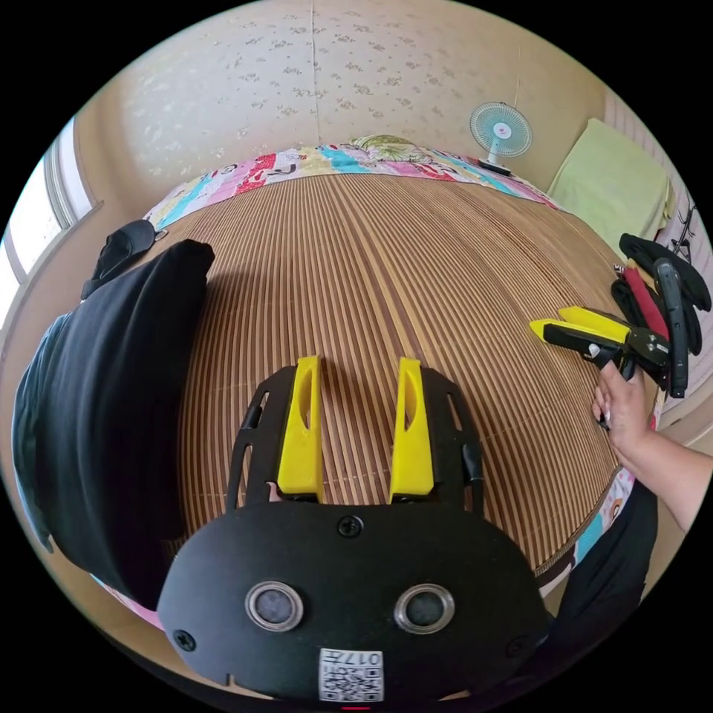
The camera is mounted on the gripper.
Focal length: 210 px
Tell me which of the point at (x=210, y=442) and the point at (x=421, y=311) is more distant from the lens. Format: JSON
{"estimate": "point at (x=421, y=311)"}
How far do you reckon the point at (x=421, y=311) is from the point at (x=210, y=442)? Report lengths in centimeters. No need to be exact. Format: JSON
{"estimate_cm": 22}
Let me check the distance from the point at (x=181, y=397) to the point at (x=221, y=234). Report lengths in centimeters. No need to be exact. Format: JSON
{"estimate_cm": 32}
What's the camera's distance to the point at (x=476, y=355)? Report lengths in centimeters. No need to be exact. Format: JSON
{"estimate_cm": 17}
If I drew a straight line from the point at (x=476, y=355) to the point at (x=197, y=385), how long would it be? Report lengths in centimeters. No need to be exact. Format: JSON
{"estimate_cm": 26}
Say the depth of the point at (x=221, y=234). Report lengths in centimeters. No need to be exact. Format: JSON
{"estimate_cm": 29}
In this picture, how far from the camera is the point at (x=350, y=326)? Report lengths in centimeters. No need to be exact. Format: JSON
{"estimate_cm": 19}
